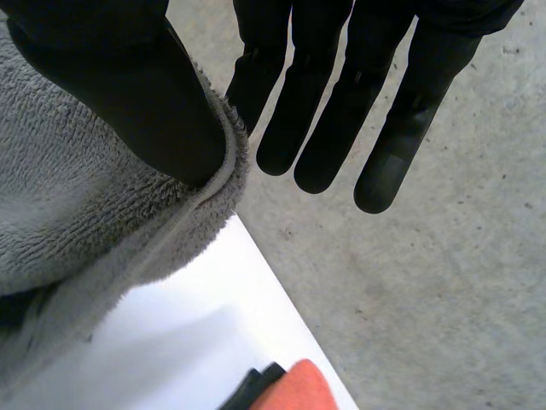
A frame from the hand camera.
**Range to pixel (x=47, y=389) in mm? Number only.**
267

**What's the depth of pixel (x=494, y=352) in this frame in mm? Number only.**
558

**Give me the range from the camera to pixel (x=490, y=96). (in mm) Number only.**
552

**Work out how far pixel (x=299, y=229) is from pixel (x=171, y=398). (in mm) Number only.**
406

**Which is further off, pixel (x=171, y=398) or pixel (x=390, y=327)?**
pixel (x=390, y=327)

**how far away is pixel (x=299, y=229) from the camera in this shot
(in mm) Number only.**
689

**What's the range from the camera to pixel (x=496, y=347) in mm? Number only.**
557

